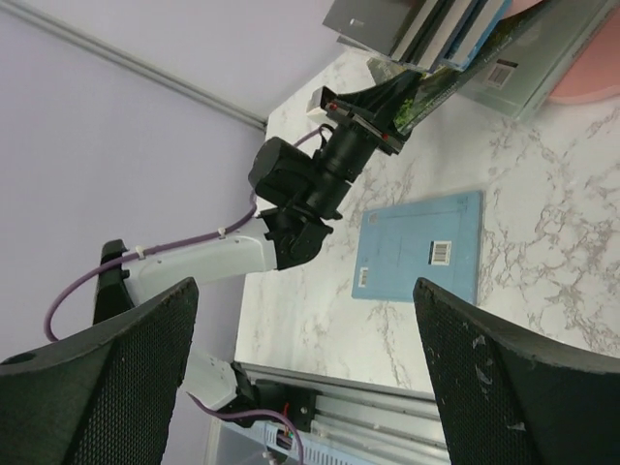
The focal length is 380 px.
### You're trying to reach the pale grey book at (515,84). Move left or right? Reply in plain English.
That's right.

### How deep is the pale grey book at (515,84) relative to the fingertips, in the gripper's pointing direction? Reply in plain English.
About 13 inches.

